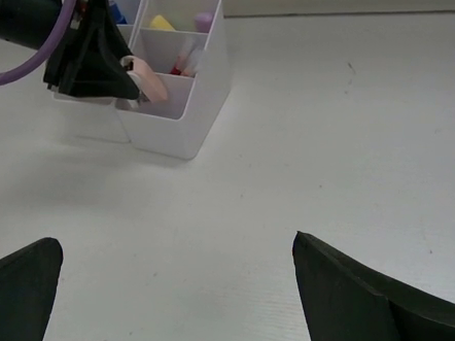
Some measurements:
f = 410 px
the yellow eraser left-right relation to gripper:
left
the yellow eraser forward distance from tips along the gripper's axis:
39 cm
